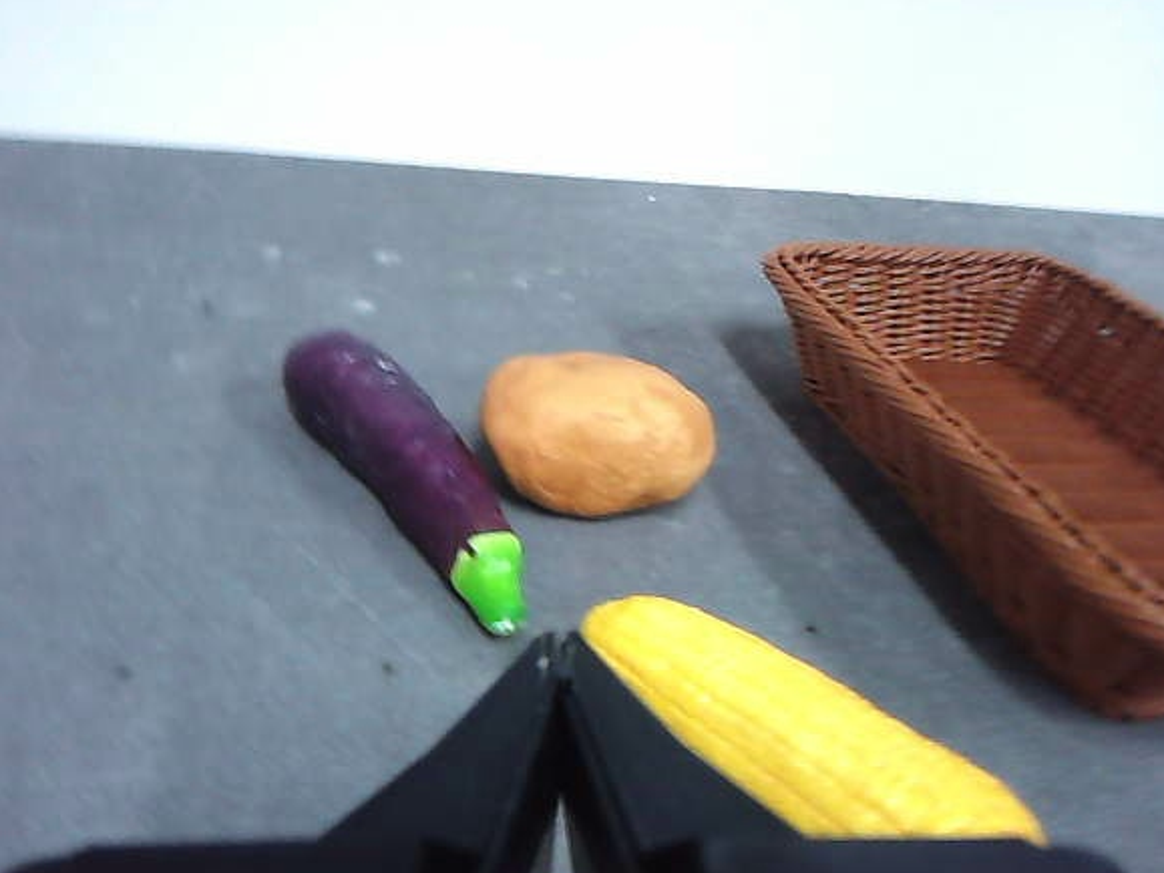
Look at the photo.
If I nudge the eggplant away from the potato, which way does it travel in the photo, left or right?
left
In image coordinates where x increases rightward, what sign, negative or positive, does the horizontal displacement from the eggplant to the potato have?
positive
